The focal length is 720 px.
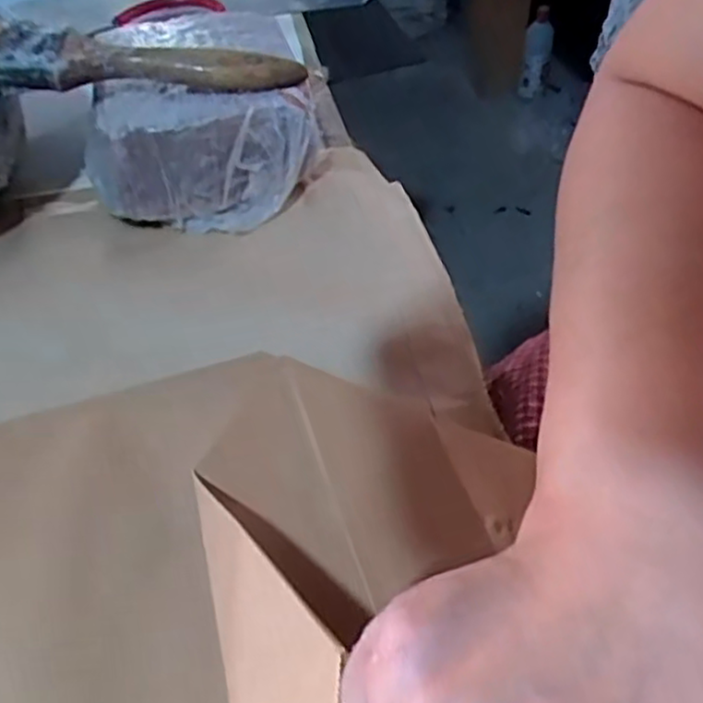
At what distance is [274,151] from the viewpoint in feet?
1.300

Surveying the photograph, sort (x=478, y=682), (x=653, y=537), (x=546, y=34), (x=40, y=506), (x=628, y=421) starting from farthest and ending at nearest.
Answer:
1. (x=546, y=34)
2. (x=40, y=506)
3. (x=628, y=421)
4. (x=653, y=537)
5. (x=478, y=682)

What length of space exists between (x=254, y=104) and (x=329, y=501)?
0.731 feet

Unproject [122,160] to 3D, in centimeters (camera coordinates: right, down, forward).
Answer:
(-12.0, -10.0, 37.9)

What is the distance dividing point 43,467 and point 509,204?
1.318 m

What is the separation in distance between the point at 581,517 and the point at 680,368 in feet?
0.182

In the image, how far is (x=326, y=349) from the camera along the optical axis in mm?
338

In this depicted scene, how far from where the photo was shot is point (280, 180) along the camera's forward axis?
0.405 metres

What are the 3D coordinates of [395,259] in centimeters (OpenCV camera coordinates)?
(2.3, -4.8, 37.9)

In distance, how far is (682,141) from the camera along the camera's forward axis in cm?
24.8

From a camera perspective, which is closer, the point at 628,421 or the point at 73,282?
the point at 628,421

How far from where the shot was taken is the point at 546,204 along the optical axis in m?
1.485

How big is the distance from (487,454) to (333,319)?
0.347ft

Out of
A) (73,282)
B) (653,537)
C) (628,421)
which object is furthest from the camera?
(73,282)

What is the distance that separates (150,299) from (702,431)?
0.269 meters

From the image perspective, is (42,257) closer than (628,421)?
No

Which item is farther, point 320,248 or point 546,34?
point 546,34

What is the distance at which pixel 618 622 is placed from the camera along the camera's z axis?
15.8cm

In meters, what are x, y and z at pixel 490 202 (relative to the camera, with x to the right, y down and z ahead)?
(0.285, -0.306, 1.486)

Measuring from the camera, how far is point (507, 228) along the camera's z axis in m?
1.468

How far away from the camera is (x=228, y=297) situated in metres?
0.363

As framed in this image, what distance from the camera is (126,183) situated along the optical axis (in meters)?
0.385

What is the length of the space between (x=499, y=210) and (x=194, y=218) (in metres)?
1.167
